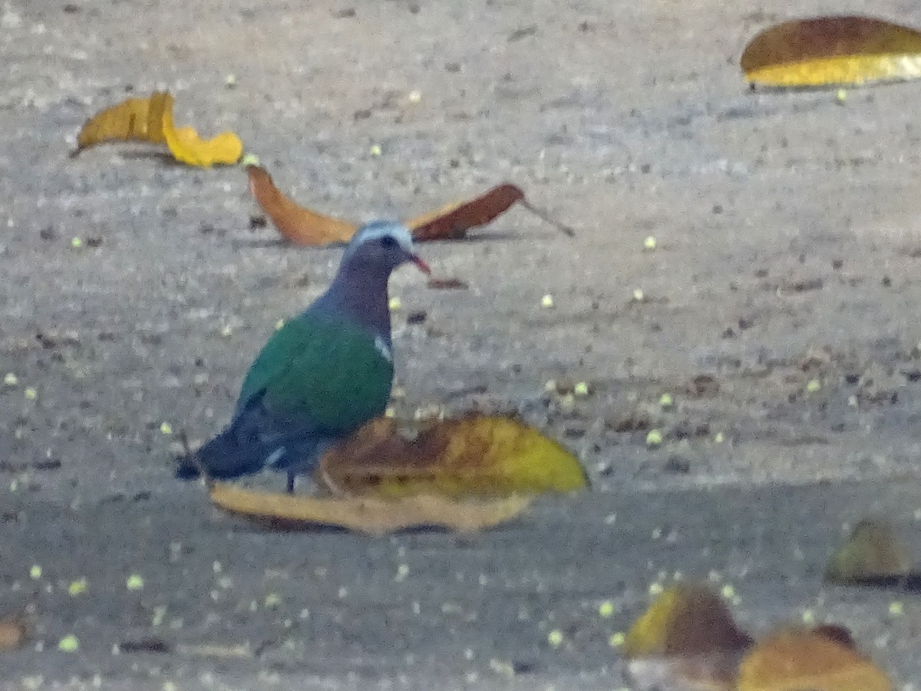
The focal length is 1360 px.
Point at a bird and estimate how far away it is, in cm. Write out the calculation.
Pixel: (316, 370)
Edges: (229, 478), (411, 238)
Apparent size = √((411 − 229)² + (478 − 238)²) = 301 px
Actual size ≈ 20.5 cm
Distance = focal length × actual size ÷ apparent size = 1360 × 20.5 ÷ 301 = 92.6 cm
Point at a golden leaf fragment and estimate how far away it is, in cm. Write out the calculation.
Pixel: (367, 510)
Edges: (215, 505), (516, 515)
Apparent size = √((516 − 215)² + (515 − 505)²) = 301 px
Actual size ≈ 20.5 cm
Distance = focal length × actual size ÷ apparent size = 1360 × 20.5 ÷ 301 = 92.6 cm
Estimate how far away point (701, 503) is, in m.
0.919
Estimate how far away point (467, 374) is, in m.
0.922
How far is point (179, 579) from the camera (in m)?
0.919
